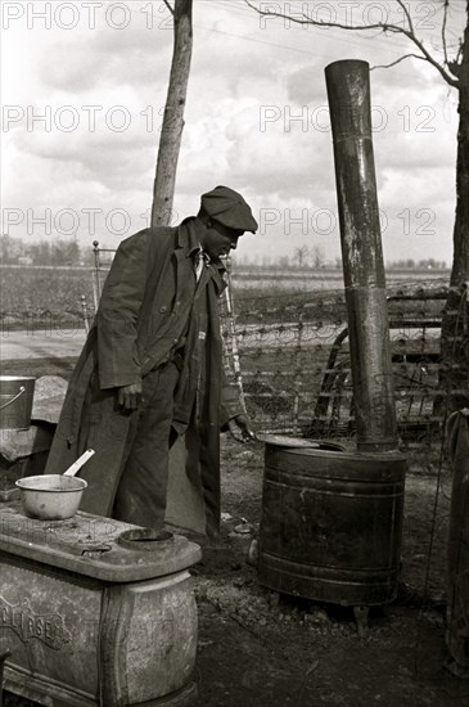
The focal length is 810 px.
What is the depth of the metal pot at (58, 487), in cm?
336.5
